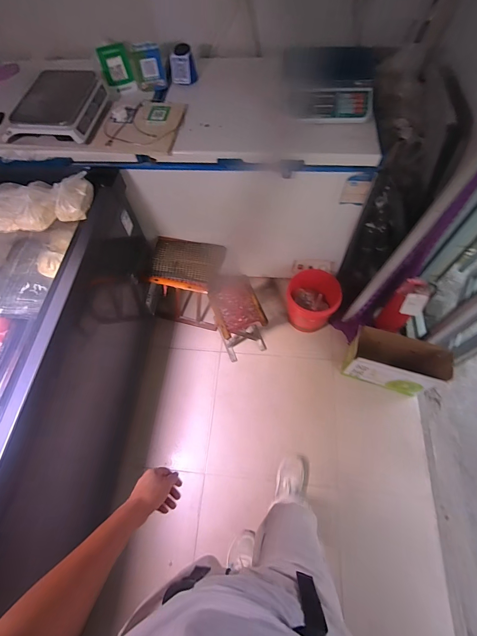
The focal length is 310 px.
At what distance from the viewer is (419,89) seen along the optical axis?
1.325 m

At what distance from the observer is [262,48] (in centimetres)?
153.3

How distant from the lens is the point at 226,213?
5.275ft

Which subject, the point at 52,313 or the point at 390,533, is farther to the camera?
the point at 390,533

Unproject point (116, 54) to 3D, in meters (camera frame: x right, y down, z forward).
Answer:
(-0.514, -1.116, 1.305)

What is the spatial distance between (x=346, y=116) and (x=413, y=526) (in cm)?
177.9

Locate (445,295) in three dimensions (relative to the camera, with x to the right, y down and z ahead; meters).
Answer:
(1.495, -0.163, 2.227)

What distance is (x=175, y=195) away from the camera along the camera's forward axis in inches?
58.75

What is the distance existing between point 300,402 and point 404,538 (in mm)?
736

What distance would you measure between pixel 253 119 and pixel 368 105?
444mm

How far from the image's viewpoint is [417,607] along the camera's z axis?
1296mm

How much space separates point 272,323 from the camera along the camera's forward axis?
1.889 metres

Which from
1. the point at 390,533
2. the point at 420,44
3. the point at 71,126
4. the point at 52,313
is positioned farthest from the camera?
the point at 390,533

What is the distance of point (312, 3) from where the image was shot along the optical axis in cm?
134.5

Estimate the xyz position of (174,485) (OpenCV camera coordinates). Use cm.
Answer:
(-14.7, 38.7, 71.5)

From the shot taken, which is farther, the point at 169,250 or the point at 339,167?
the point at 169,250

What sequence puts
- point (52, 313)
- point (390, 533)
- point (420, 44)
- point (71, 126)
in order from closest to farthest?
point (52, 313)
point (71, 126)
point (420, 44)
point (390, 533)

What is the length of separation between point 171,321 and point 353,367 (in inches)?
41.27

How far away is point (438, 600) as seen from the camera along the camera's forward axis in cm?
131.2

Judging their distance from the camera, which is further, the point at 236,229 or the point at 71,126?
the point at 236,229

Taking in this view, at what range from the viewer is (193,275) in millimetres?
1488

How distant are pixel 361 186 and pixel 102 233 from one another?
1.042 m

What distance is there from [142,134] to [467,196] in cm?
133.6
